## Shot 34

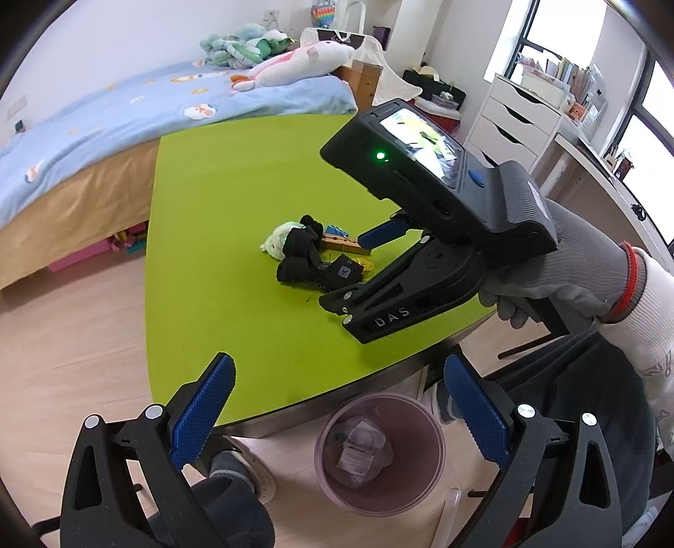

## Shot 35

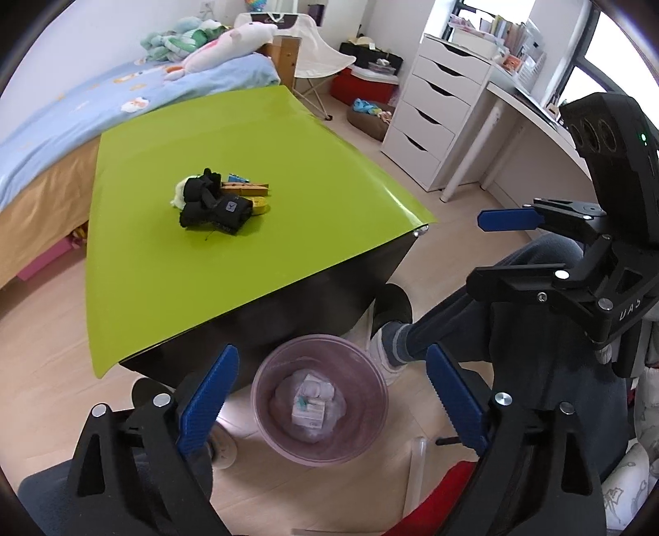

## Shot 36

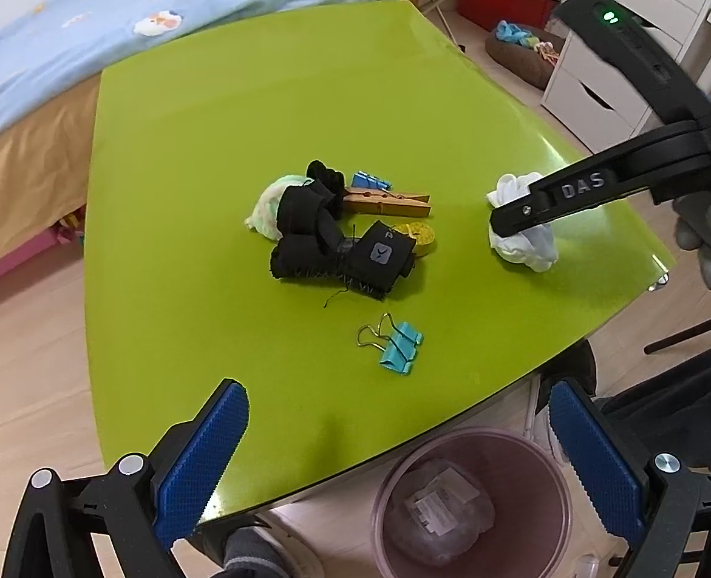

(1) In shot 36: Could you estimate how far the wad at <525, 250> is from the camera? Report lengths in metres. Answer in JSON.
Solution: {"value_m": 0.205}
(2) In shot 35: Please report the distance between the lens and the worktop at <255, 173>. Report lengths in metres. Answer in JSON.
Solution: {"value_m": 0.313}
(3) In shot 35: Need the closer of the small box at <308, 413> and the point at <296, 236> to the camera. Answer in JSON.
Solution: {"value": "point at <296, 236>"}
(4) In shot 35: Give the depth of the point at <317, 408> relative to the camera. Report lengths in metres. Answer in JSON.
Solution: {"value_m": 0.473}
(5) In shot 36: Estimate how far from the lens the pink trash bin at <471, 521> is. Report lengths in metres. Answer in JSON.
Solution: {"value_m": 0.438}
